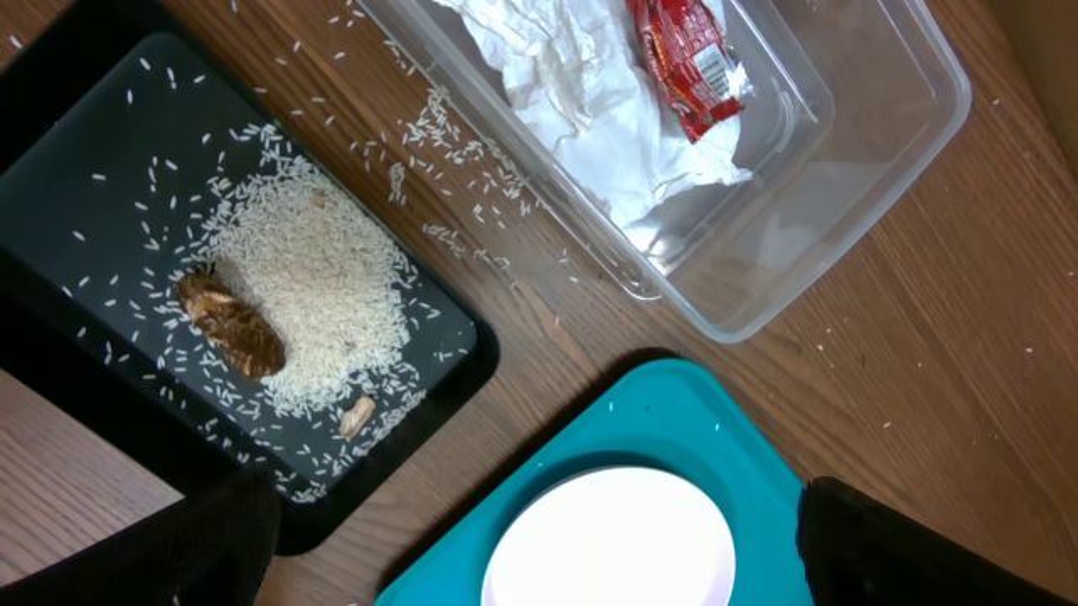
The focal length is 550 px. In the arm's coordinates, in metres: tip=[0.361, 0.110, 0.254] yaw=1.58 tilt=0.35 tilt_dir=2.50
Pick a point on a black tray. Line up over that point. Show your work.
Black tray: at (85, 133)
Going straight down, the gripper lands at: (453, 289)
Error right in the picture ~ -0.188 m
Error up in the picture ~ 0.087 m
Picture right, in the arm's axes = (cos(yaw), sin(yaw)) = (cos(1.58), sin(1.58)) = (-0.009, 1.000)
Picture up, in the arm's axes = (-sin(yaw), cos(yaw)) = (-1.000, -0.009)
Move = error right * picture right + error up * picture up = -0.188 * (-0.009, 1.000) + 0.087 * (-1.000, -0.009) = (-0.085, -0.189) m
Target = tip + move = (0.361, 0.110) + (-0.085, -0.189) = (0.276, -0.079) m
Length of the move = sqrt((-0.085)**2 + (-0.189)**2) = 0.207 m
Already lined up (within 0.02 m)? 0.207 >= 0.02, so no
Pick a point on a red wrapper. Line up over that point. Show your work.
Red wrapper: at (683, 39)
Going straight down, the gripper lands at: (453, 289)
Error right in the picture ~ 0.131 m
Error up in the picture ~ 0.146 m
Picture right, in the arm's axes = (cos(yaw), sin(yaw)) = (cos(1.58), sin(1.58)) = (-0.009, 1.000)
Picture up, in the arm's axes = (-sin(yaw), cos(yaw)) = (-1.000, -0.009)
Move = error right * picture right + error up * picture up = 0.131 * (-0.009, 1.000) + 0.146 * (-1.000, -0.009) = (-0.147, 0.130) m
Target = tip + move = (0.361, 0.110) + (-0.147, 0.130) = (0.214, 0.240) m
Length of the move = sqrt((-0.147)**2 + 0.130**2) = 0.196 m
Already lined up (within 0.02 m)? 0.196 >= 0.02, so no
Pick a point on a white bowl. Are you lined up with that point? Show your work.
White bowl: at (619, 541)
Going straight down, the gripper lands at: (453, 289)
Error right in the picture ~ 0.113 m
Error up in the picture ~ -0.186 m
Picture right, in the arm's axes = (cos(yaw), sin(yaw)) = (cos(1.58), sin(1.58)) = (-0.009, 1.000)
Picture up, in the arm's axes = (-sin(yaw), cos(yaw)) = (-1.000, -0.009)
Move = error right * picture right + error up * picture up = 0.113 * (-0.009, 1.000) + (-0.186) * (-1.000, -0.009) = (0.185, 0.115) m
Target = tip + move = (0.361, 0.110) + (0.185, 0.115) = (0.546, 0.225) m
Length of the move = sqrt(0.185**2 + 0.115**2) = 0.218 m
Lined up (within 0.02 m)? 0.218 >= 0.02, so no
